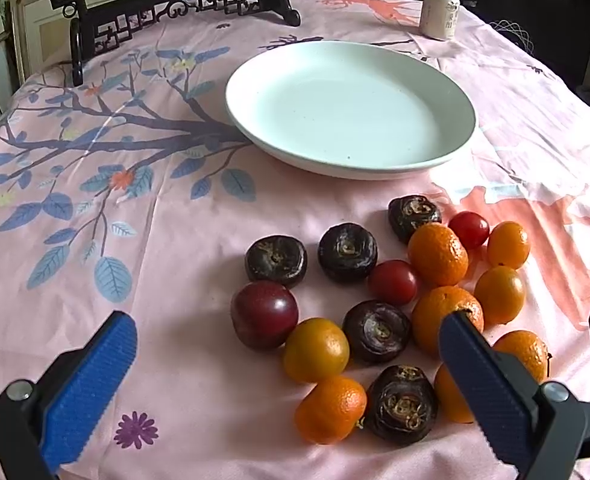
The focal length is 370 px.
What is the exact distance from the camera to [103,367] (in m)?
0.088

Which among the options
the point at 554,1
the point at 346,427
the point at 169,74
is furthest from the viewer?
the point at 554,1

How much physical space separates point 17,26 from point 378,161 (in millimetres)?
1562

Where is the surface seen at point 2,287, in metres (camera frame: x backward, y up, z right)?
(-0.234, -0.046, -0.239)

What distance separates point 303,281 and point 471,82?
14.94 inches

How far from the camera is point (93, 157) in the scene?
337 mm

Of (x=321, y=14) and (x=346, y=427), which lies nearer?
(x=346, y=427)

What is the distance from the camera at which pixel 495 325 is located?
8.83 inches

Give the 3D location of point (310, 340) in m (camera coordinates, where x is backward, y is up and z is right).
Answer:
(-0.190, -0.053, 0.008)

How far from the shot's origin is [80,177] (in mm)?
318

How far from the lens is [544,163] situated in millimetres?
329

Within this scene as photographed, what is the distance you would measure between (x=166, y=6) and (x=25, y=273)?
494 mm

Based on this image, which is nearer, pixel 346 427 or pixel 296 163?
pixel 346 427

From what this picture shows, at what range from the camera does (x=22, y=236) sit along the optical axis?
268 mm

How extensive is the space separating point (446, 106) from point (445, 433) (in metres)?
0.324

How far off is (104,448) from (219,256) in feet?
0.508

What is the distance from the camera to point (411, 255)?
23.3cm

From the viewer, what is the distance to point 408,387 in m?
0.183

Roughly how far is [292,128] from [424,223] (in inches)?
6.38

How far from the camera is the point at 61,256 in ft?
0.842

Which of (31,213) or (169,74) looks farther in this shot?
(169,74)

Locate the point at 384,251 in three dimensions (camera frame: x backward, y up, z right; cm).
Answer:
(-26.5, -0.9, 6.5)

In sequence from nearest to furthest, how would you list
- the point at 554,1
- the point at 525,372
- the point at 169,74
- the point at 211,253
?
the point at 525,372, the point at 211,253, the point at 169,74, the point at 554,1
